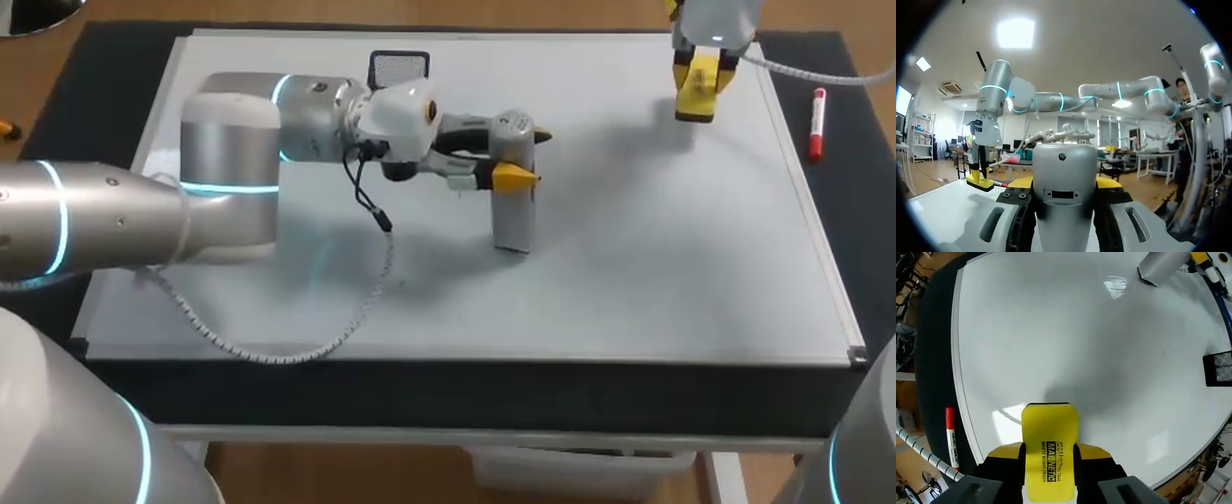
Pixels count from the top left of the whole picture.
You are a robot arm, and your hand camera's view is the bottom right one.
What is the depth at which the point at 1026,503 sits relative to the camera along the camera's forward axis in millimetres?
169

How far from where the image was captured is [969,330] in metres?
0.18

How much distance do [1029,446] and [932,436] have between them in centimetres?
24.6

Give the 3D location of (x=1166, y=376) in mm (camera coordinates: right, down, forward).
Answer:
(178, -5, 199)

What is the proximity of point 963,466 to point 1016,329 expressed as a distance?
0.851 ft

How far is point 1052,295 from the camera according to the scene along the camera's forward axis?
19.3 cm

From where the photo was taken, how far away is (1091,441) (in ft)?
0.61

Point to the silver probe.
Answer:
[1159, 266]

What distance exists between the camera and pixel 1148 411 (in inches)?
7.59

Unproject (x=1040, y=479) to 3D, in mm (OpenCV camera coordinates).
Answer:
(-18, 85, 96)

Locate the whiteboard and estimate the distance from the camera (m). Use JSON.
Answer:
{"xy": [1086, 332], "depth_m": 0.193}

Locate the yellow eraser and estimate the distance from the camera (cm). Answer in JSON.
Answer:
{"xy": [1050, 424], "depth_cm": 10.9}

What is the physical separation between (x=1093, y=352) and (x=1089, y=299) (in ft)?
0.29

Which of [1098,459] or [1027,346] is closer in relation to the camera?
[1098,459]

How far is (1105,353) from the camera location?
0.632 feet

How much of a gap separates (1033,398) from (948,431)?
0.16m

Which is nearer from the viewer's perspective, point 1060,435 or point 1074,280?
point 1060,435

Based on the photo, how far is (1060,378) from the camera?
7.35 inches

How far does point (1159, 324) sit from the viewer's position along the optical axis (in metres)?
0.20

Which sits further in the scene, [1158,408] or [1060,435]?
[1158,408]
